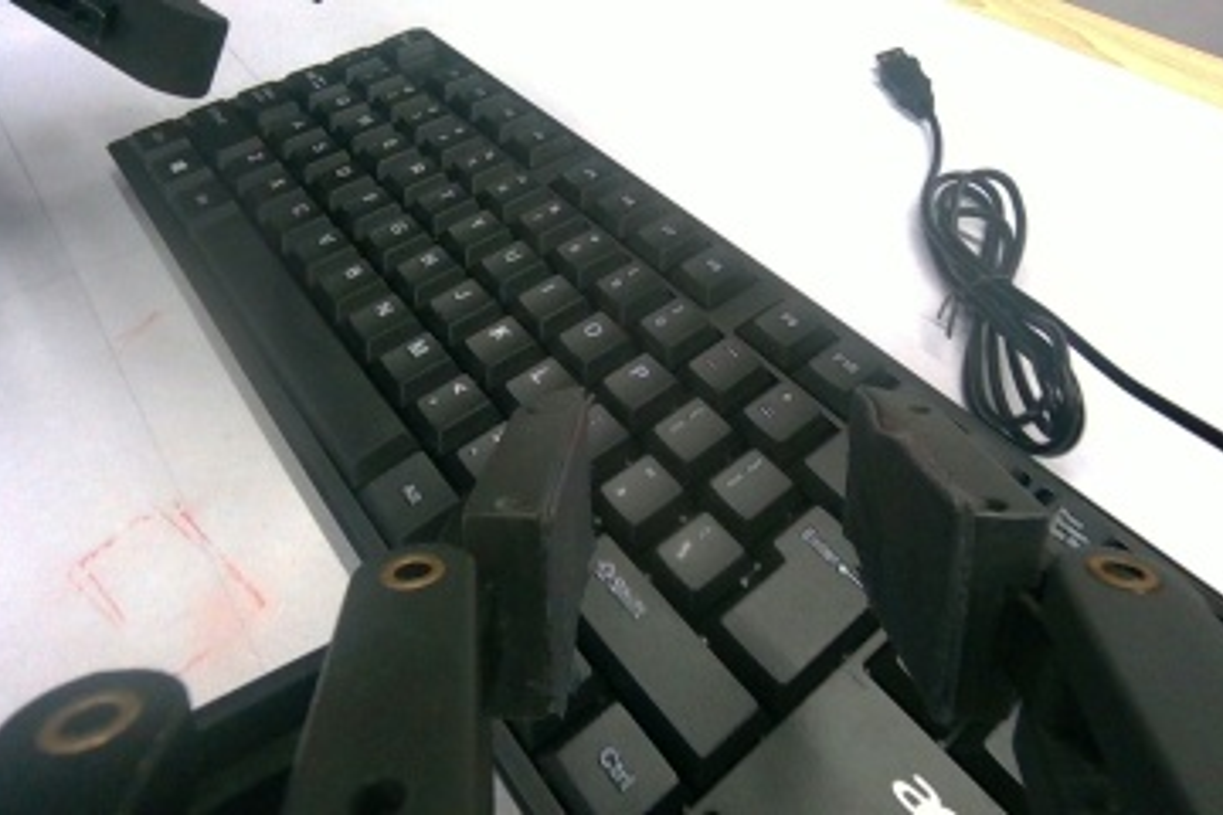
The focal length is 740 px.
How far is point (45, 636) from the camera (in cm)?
15.8
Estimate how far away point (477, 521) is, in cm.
7.2
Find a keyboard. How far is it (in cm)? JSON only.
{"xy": [443, 269], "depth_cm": 20.3}
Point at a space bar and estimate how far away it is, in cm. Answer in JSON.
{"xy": [361, 432], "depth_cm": 17.0}
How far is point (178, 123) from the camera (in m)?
0.260
